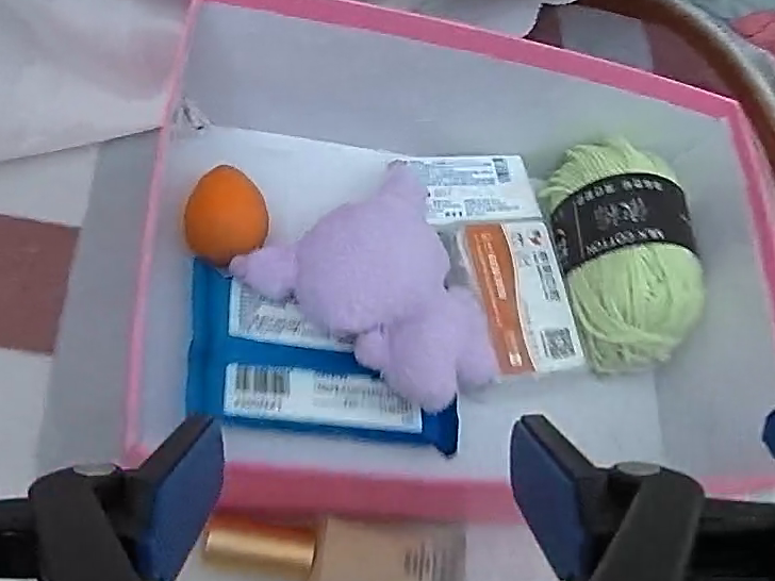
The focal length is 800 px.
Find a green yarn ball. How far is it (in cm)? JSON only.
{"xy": [635, 251], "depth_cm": 36.6}
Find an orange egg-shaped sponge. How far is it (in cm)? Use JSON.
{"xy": [225, 214], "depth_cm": 35.4}
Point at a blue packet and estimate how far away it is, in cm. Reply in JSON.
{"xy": [289, 389], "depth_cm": 33.9}
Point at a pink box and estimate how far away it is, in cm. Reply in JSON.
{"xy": [773, 272], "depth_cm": 34.3}
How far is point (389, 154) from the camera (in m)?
0.434
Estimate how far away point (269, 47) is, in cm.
35.7
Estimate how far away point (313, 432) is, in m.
0.337
